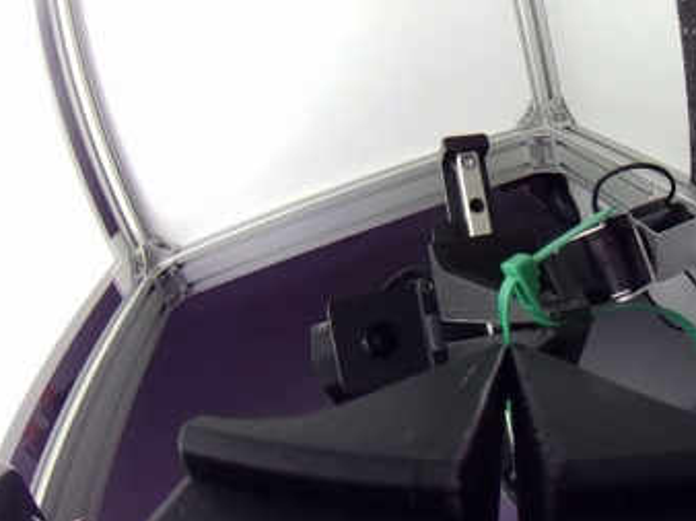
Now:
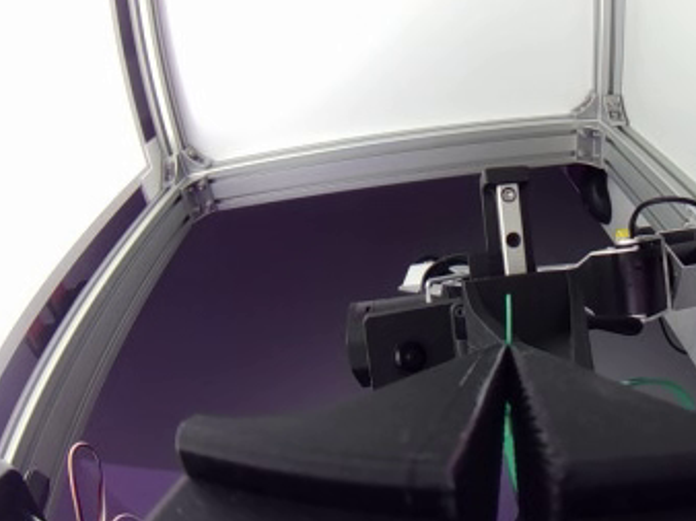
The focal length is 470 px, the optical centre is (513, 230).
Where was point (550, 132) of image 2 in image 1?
[501, 148]
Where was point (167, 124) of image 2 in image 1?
[128, 217]
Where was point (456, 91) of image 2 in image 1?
[400, 129]
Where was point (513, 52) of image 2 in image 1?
[448, 79]
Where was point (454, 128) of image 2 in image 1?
[405, 166]
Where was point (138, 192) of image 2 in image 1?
[112, 287]
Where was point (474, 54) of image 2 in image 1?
[410, 89]
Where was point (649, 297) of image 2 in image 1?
[630, 273]
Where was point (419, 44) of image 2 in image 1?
[354, 90]
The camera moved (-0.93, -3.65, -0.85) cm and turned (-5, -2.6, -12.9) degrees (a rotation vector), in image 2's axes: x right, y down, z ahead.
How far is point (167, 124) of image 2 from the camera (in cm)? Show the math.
Same point in image 1: (128, 217)
Lens distortion: too large to triangulate
Estimated depth ≈ 61.0 cm
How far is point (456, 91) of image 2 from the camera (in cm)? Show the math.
Same point in image 1: (400, 129)
Lens distortion: small
With the camera's turn undone = (400, 129) rotated by (5, 2.6, 12.9) degrees = (450, 66)
Disparity in y = 66 − 91 = -25 px
Pixels from centre = 66 − 230 = -164 px
Depth = (focal length × move down − pixels from centre × move ahead) / disparity = (470 × (-3.65) − (-164) × (-0.85)) / (-25) = (-1715.5 − 139.4) / (-25) = -1854.9 / (-25) = 74.2 cm
